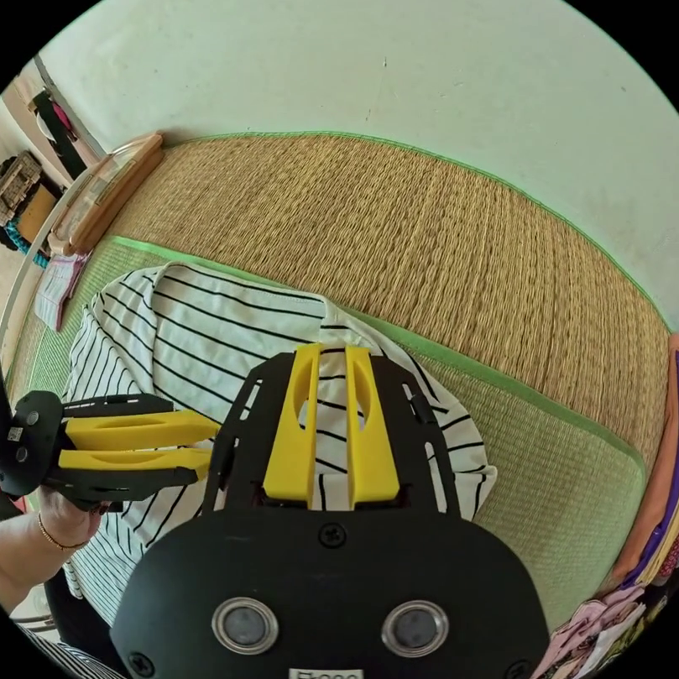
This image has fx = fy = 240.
Prompt: Tell me the distance from the viewpoint to the point at (407,321). Give it in centimetres. Format: JSON
Response: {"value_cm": 22.4}

Prompt: For this image, is the point at (483,385) less than 27 cm away from the camera? Format: JSON
Response: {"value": true}

Prompt: how far the point at (481,390) from the point at (474,331)
Give it in centimetres. Format: JSON
Response: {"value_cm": 5.9}

Prompt: Give me the range from the camera to the point at (481,390). Give it in centimetres. Format: JSON
Response: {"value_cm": 19.8}

Prompt: Camera-to-point at (474,331) range (centimetres)? Format: JSON
Response: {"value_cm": 21.4}

Prompt: In this picture, how far from the camera is the point at (422,163) (centimetres)? Format: JSON
Response: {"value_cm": 28.2}

Prompt: Looking at this photo, what's the depth of the point at (493,332) (centimetres)? Format: JSON
Response: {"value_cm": 21.0}

